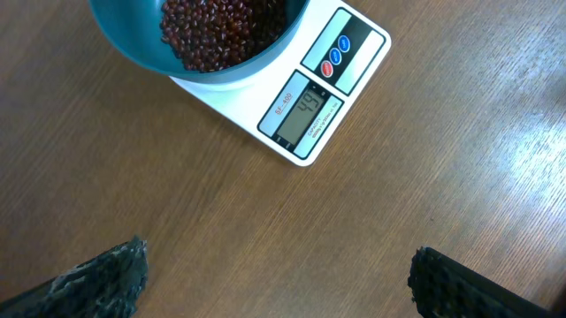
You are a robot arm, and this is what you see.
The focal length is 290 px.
Q: Does the display appear on the left or right relative to the tool tip?
Options: left | right
A: right
Q: what's the forward distance to the display from the fingertips along the approach axis
Options: 0.04m | 0.19m | 0.07m | 0.12m
A: 0.19m
